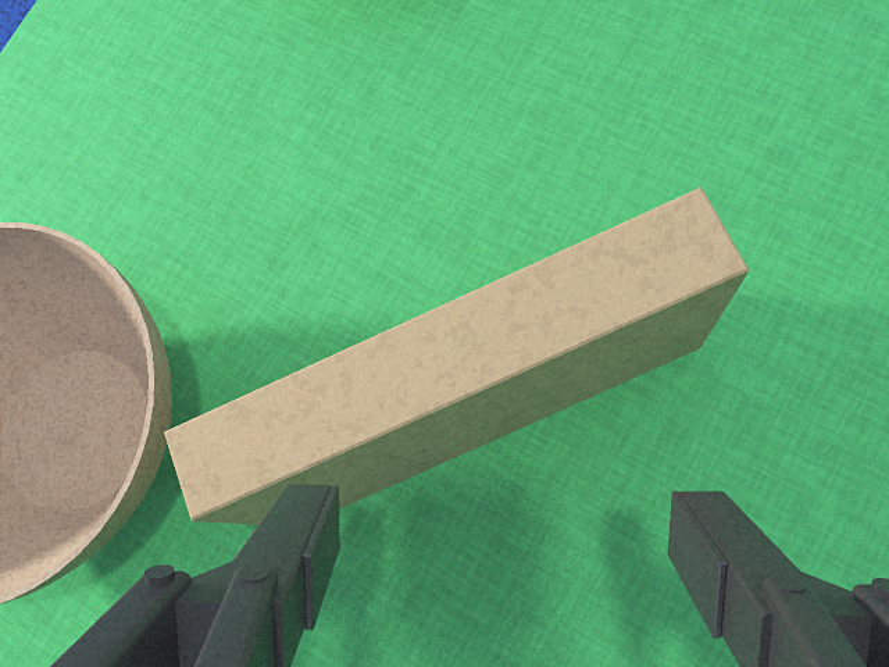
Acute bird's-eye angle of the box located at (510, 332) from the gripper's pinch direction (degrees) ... 24 deg
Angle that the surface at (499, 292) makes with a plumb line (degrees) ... 90 deg
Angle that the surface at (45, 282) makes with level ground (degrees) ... 60 deg
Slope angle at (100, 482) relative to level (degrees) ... 0 deg
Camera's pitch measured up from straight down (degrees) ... 17 deg
